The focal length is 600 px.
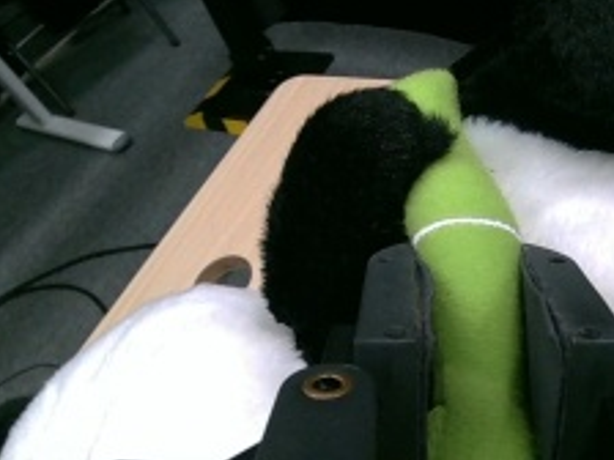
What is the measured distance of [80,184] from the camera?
6.240 feet

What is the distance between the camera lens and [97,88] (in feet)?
7.38

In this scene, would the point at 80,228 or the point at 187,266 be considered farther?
the point at 80,228

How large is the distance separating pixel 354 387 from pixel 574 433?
29mm

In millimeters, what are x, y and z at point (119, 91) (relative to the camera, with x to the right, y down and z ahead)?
(-617, -464, 2188)

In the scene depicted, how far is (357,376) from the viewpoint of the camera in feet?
0.23

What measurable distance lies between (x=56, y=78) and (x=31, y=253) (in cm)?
91.5

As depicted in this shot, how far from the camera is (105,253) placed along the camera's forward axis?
1652 mm

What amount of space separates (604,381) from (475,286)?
24mm

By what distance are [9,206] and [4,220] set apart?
53 mm

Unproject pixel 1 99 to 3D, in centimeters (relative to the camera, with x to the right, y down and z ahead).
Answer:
(-108.8, -46.7, 242.6)

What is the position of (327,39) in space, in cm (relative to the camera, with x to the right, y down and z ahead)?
(6.4, -52.5, 169.3)

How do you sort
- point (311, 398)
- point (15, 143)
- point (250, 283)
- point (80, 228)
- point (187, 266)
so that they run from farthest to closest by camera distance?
point (15, 143) → point (80, 228) → point (187, 266) → point (250, 283) → point (311, 398)

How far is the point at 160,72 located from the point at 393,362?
87.83 inches

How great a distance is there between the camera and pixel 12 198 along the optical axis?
1979 millimetres

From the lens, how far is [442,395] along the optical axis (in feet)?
0.28

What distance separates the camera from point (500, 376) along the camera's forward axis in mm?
81

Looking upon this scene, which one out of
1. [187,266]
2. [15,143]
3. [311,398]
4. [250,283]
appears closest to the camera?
[311,398]

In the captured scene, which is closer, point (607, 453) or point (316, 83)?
point (607, 453)

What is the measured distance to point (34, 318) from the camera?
5.201ft

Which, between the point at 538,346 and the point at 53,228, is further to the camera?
the point at 53,228

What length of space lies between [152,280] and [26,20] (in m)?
2.34

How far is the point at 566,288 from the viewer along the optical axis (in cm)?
8.0
